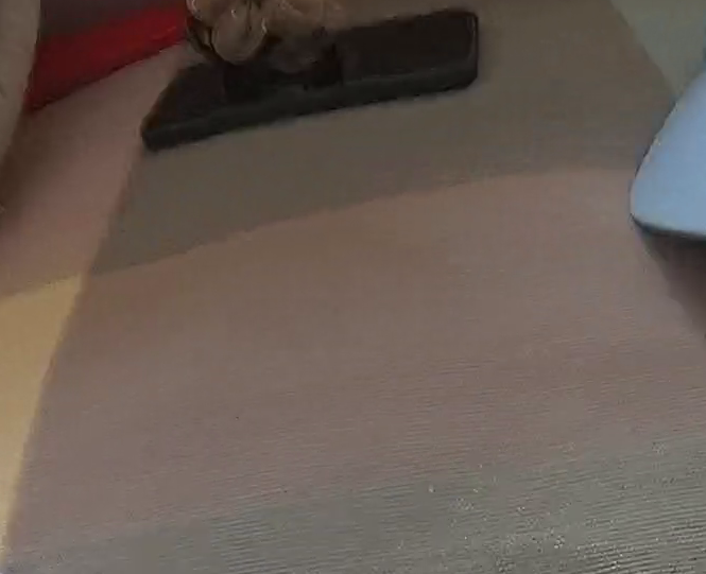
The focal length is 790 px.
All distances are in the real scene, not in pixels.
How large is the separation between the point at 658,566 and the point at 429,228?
0.147m

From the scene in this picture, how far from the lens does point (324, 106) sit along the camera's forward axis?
35.7cm

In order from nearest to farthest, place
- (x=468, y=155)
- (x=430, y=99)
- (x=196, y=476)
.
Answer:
(x=196, y=476)
(x=468, y=155)
(x=430, y=99)

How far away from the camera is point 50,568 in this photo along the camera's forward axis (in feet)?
0.696

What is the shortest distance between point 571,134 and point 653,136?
0.032m

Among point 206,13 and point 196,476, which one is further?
point 206,13

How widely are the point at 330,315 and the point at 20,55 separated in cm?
22.5

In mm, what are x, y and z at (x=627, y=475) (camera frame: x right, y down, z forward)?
(69, 47, 187)

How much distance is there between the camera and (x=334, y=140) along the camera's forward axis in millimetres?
337

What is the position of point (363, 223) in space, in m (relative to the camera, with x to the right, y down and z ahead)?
(0.003, -0.023, 0.288)

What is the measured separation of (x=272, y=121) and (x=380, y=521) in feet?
0.734

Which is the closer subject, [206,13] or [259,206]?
[259,206]

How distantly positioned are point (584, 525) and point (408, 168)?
0.169m

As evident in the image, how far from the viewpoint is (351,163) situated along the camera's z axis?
12.63 inches

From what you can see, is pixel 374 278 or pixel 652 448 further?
pixel 374 278

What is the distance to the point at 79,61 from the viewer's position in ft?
1.523

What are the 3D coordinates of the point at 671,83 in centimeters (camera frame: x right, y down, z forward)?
(13.3, -9.4, 31.9)

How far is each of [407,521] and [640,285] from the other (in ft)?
0.344

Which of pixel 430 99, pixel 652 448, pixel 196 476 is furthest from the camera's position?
pixel 430 99

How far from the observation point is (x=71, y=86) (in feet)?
1.530

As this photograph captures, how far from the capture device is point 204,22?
0.366 meters

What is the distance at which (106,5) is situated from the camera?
1.525 ft

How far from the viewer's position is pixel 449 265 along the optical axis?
0.855 feet
